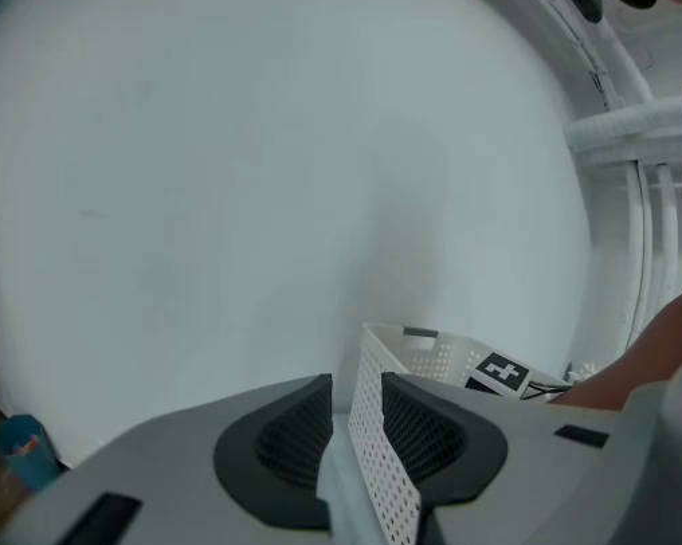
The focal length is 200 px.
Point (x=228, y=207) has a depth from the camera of 32.4 centimetres.
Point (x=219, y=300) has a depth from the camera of 33.6 centimetres.
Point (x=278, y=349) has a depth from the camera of 36.8 centimetres.
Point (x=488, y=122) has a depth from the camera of 43.2 centimetres.
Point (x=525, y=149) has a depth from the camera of 48.3 centimetres.
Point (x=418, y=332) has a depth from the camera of 37.4 centimetres.
